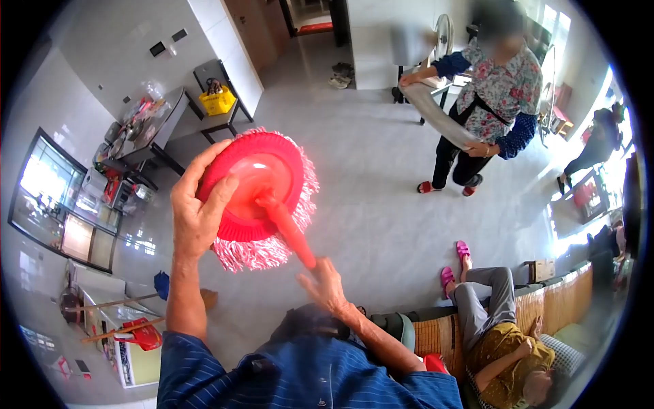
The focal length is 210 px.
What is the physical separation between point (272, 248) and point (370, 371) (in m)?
0.269

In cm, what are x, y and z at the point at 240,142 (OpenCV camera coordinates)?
(-9.3, -7.3, 22.9)

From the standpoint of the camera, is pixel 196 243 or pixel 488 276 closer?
pixel 196 243

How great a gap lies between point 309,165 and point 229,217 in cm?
16.3

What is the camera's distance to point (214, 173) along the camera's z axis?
22.1cm

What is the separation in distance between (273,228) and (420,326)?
0.917m

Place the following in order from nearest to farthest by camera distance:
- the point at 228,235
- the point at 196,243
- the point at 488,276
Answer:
the point at 196,243 < the point at 228,235 < the point at 488,276

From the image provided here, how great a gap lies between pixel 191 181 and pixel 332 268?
1.119 ft

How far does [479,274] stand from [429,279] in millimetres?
350

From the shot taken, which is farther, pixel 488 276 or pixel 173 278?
pixel 488 276

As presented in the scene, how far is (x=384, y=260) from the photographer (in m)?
1.279

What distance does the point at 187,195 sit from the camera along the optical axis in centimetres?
19.9

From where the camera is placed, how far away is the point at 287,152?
0.283m

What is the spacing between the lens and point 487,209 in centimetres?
113.1

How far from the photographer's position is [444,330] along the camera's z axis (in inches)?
29.80

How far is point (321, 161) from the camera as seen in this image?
157.7cm

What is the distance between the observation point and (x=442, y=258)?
121.7 centimetres

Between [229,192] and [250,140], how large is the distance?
0.218ft

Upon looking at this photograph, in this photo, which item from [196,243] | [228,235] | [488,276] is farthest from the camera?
[488,276]

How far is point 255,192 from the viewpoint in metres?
0.267

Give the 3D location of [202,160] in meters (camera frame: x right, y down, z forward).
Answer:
(-0.131, -0.049, 0.207)

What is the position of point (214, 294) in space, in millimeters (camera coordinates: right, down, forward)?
(-806, 697, 1373)
